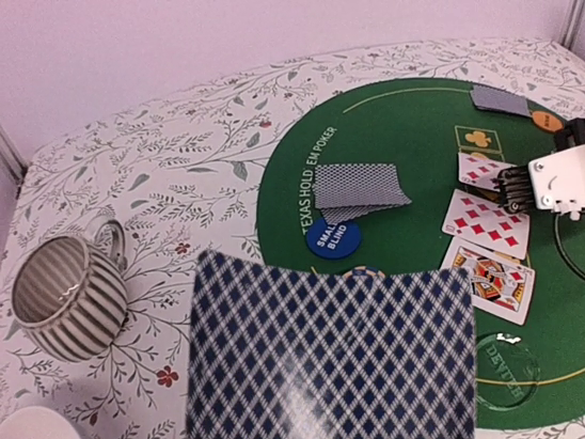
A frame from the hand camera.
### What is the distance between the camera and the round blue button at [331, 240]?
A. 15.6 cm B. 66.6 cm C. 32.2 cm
C

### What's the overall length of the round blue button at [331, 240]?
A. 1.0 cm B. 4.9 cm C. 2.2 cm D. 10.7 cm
B

